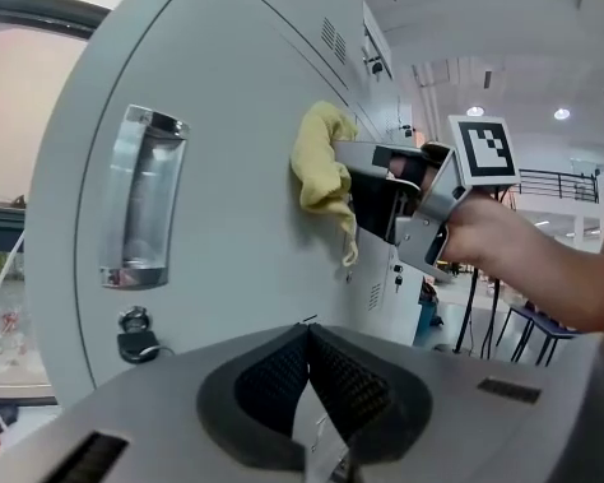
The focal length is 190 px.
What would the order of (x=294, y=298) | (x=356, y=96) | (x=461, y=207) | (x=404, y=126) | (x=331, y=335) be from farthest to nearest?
(x=404, y=126)
(x=356, y=96)
(x=294, y=298)
(x=461, y=207)
(x=331, y=335)

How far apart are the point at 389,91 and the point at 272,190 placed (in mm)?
550

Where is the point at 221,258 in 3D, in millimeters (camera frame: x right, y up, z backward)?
(-62, -13, -142)

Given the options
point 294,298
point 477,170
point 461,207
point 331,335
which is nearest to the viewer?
point 331,335

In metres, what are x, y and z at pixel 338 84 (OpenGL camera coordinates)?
(0.055, 0.236, -0.237)

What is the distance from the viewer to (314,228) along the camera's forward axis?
0.753ft

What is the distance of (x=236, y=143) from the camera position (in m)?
0.138

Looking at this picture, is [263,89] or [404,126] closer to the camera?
[263,89]

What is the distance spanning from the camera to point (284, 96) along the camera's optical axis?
16.7 cm

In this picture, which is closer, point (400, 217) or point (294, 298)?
point (400, 217)

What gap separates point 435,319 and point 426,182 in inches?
89.11

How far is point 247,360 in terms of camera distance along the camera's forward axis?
7.0 cm

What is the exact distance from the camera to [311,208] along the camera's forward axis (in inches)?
7.53

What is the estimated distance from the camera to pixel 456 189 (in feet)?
0.428

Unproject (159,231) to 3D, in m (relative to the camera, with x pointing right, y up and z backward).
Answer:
(-0.089, 0.006, -0.105)

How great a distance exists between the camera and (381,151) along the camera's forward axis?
159 mm

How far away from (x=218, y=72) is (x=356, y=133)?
159 mm

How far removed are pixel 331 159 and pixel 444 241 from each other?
134 millimetres

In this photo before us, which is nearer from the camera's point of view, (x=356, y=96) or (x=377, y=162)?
(x=377, y=162)

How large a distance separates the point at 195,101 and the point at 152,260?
0.113 meters

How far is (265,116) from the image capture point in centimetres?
15.4

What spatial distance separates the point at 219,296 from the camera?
0.144 metres

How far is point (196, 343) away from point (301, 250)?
13.7 cm
